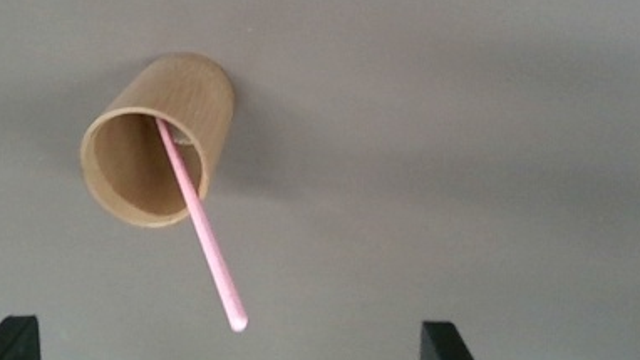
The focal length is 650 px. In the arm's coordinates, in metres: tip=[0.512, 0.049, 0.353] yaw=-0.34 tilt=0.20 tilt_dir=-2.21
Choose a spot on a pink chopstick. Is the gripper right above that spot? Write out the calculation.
Pink chopstick: pixel (220, 273)
Going straight down, the gripper lands at: (287, 38)
Error right in the image ~ -0.031 m
Error up in the image ~ -0.093 m
Image right, in the arm's axes = (cos(yaw), sin(yaw)) = (cos(-0.34), sin(-0.34)) = (0.943, -0.333)
Image up, in the arm's axes = (-sin(yaw), cos(yaw)) = (0.333, 0.943)
Move = error right * image right + error up * image up = -0.031 * (0.943, -0.333) + (-0.093) * (0.333, 0.943) = (-0.060, -0.077) m
New position = tip + move = (0.512, 0.049) + (-0.060, -0.077) = (0.452, -0.028) m
Distance to move = sqrt((-0.060)**2 + (-0.077)**2) = 0.098 m
Lined up (within 0.02 m)? 0.098 >= 0.02, so no
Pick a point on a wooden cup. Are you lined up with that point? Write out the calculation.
Wooden cup: pixel (183, 89)
Going straight down, the gripper lands at: (287, 38)
Error right in the image ~ -0.067 m
Error up in the image ~ -0.018 m
Image right, in the arm's axes = (cos(yaw), sin(yaw)) = (cos(-0.34), sin(-0.34)) = (0.943, -0.333)
Image up, in the arm's axes = (-sin(yaw), cos(yaw)) = (0.333, 0.943)
Move = error right * image right + error up * image up = -0.067 * (0.943, -0.333) + (-0.018) * (0.333, 0.943) = (-0.069, 0.005) m
New position = tip + move = (0.512, 0.049) + (-0.069, 0.005) = (0.443, 0.054) m
Distance to move = sqrt((-0.069)**2 + 0.005**2) = 0.069 m
Lined up (within 0.02 m)? 0.069 >= 0.02, so no
